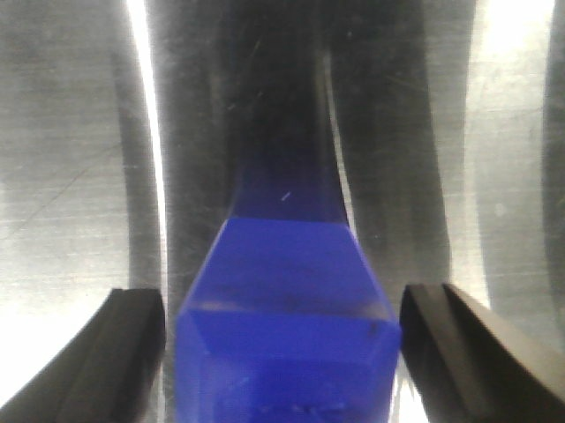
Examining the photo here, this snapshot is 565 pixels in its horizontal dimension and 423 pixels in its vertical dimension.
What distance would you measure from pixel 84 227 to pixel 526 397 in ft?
0.443

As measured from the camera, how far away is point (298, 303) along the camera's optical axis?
0.309ft

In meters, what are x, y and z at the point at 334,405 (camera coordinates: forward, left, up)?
(0.081, -0.010, -0.039)

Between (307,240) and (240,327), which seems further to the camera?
(307,240)

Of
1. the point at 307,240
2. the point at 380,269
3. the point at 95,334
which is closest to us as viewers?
the point at 95,334

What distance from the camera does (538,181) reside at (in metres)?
0.145

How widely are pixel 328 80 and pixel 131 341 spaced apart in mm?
96

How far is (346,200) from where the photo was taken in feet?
0.484

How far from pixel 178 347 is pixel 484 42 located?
0.125 metres

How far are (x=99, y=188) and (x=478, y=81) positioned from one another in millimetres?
129

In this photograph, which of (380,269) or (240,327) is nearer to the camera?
(240,327)

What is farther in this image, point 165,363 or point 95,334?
point 165,363

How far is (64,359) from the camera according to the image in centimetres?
8.0

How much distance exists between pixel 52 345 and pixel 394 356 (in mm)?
129

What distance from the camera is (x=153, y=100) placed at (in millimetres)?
142

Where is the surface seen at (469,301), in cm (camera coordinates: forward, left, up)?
(9.6, -4.1, -2.3)

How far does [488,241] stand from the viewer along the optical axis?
0.150m

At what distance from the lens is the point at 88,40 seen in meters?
0.138

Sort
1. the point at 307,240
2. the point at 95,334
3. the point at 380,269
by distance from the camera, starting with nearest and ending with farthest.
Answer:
the point at 95,334, the point at 307,240, the point at 380,269

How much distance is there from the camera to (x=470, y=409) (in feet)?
0.232

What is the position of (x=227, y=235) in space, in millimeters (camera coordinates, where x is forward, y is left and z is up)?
(132, 16, -12)

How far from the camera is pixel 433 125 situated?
0.467 feet
